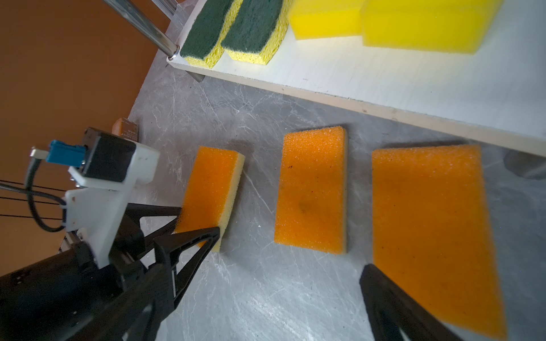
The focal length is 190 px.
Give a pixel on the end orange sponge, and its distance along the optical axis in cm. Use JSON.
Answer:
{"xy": [428, 230], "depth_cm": 13.9}

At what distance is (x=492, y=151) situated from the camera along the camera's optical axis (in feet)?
0.488

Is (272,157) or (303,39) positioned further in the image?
(272,157)

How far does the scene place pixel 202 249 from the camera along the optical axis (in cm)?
21.1

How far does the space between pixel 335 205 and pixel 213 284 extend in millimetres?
182

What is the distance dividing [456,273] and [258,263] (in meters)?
0.170

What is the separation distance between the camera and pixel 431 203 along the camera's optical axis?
142mm

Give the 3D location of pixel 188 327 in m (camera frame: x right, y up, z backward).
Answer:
(-0.099, -0.194, -0.243)

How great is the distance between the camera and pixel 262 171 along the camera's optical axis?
0.838ft

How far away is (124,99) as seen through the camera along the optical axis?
0.564 m

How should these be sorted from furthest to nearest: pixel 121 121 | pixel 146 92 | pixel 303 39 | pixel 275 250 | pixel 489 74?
pixel 146 92 > pixel 121 121 > pixel 275 250 > pixel 303 39 > pixel 489 74

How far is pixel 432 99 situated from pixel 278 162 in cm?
15.8

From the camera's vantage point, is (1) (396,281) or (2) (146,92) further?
(2) (146,92)

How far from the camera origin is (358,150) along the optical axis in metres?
0.201

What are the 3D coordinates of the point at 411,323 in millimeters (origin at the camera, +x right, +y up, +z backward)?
(48, -49, -63)

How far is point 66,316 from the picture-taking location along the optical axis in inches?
5.02

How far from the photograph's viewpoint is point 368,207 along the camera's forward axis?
18.1 cm

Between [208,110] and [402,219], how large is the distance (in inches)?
13.06
